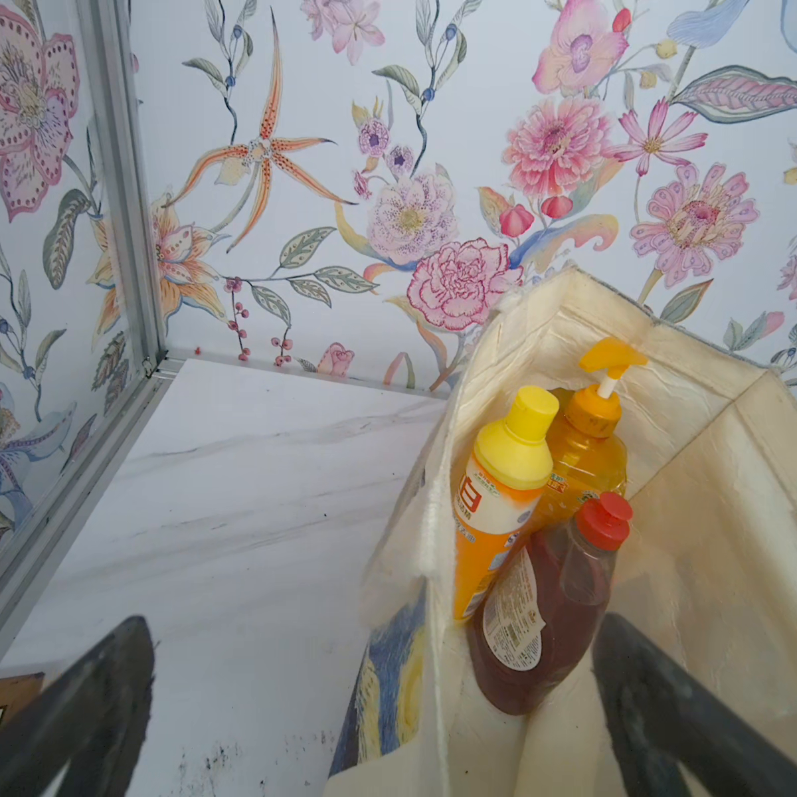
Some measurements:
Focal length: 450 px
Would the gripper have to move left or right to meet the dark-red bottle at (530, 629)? right
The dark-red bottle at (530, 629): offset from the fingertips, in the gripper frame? Right by 11.0 centimeters / down by 19.8 centimeters / forward by 14.9 centimeters.
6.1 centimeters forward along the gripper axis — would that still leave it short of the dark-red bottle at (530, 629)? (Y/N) Y.
